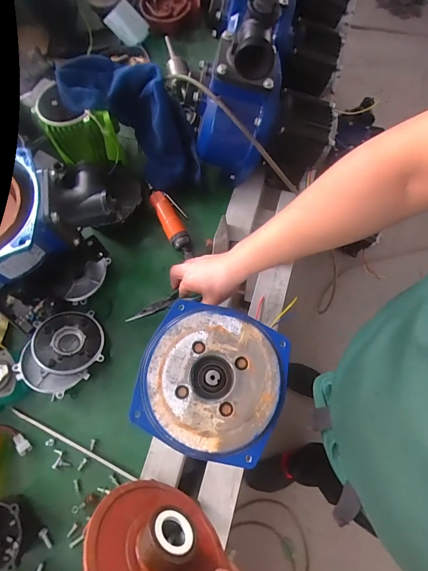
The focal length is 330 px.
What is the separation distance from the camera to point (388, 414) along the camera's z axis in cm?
27.5

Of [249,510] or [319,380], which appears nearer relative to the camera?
[319,380]

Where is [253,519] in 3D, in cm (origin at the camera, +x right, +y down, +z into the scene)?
(13.9, 81.6, 116.9)

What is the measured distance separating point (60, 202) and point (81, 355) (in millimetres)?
273

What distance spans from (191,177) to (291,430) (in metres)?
1.015

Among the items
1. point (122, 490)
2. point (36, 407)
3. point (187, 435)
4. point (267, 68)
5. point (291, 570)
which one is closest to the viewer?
point (122, 490)

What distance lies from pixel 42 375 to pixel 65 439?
120 mm

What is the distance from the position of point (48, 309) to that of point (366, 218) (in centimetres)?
57.6

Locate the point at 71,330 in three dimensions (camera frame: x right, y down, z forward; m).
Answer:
(-0.266, 0.083, 0.623)

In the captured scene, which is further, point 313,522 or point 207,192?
point 313,522

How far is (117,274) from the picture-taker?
69.8 centimetres

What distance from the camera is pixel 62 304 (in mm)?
650

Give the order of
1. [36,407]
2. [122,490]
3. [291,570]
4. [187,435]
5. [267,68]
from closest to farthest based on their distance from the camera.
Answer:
[122,490], [187,435], [267,68], [36,407], [291,570]

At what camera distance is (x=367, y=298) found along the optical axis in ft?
4.520

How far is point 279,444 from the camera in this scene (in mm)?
1253

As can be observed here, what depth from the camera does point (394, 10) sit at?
6.838 feet

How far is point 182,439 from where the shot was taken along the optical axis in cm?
44.0

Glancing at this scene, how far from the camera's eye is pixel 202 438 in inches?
17.35

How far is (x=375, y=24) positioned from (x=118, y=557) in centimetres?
252.4

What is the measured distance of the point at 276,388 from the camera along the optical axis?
0.463 m

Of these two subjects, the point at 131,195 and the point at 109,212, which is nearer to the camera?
the point at 109,212

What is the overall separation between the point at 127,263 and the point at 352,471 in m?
0.549

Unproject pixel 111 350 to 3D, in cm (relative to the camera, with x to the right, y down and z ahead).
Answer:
(-19.4, 12.4, 63.5)
